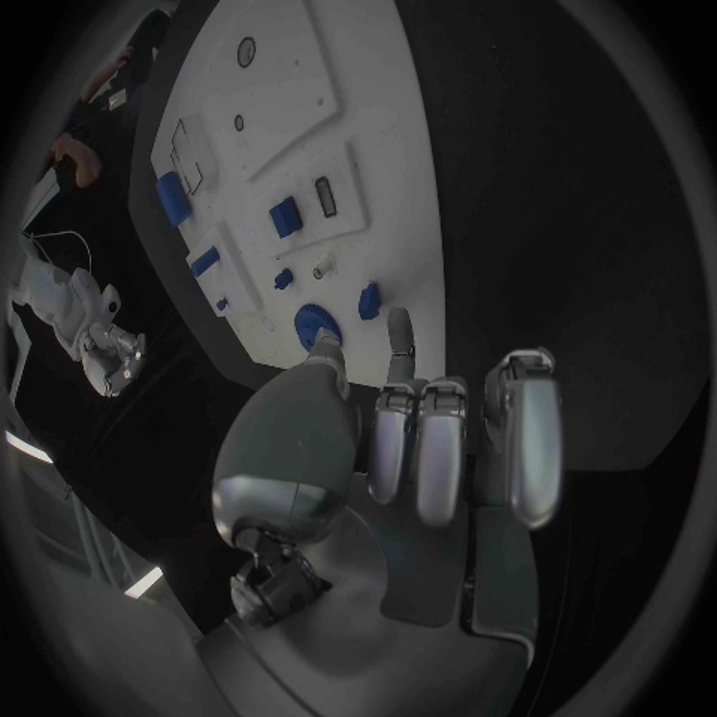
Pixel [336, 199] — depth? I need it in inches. 5.0
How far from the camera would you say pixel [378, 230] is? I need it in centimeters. 13.9
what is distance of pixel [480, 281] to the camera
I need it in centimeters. 13.2
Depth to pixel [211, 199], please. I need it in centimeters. 17.9
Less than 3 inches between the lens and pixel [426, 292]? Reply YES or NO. NO
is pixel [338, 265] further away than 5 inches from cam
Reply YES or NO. YES
